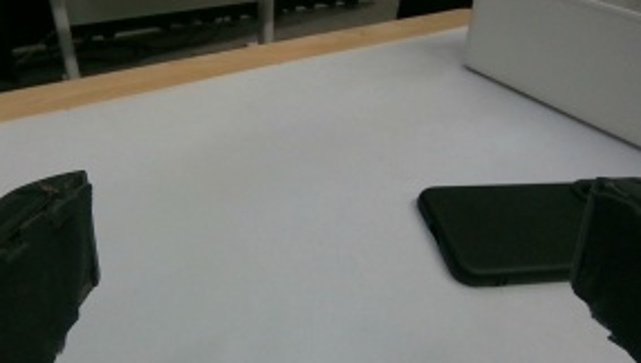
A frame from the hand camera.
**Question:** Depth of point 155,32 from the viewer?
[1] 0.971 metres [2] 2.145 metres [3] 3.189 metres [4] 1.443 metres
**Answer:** [2]

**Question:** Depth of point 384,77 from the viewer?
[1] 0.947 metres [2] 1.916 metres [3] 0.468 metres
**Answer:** [3]

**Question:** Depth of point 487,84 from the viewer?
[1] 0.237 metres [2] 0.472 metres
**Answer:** [2]

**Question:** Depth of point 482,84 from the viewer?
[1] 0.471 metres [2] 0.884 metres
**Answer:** [1]

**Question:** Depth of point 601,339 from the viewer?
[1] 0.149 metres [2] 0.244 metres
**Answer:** [2]

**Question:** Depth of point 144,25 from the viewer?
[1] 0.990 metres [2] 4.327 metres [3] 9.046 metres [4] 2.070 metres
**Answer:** [4]

